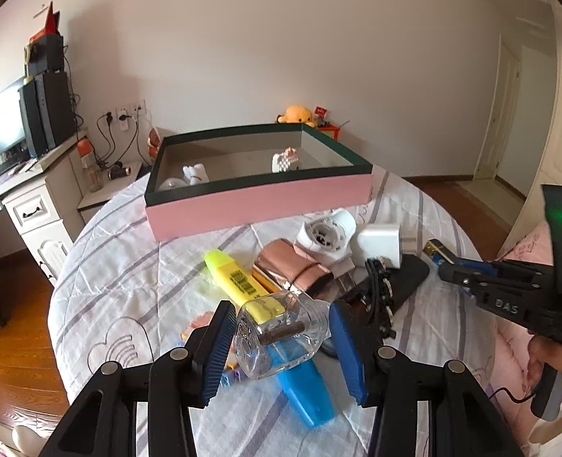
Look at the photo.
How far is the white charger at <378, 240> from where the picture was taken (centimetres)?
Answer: 21.1 centimetres.
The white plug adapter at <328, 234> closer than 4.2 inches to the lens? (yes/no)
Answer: No.
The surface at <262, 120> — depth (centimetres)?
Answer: 134.2 centimetres.
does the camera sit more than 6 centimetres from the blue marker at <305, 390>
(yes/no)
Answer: Yes.
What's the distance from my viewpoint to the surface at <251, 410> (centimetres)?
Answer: 12.3 centimetres.
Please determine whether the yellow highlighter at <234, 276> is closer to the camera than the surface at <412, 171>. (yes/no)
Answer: Yes.
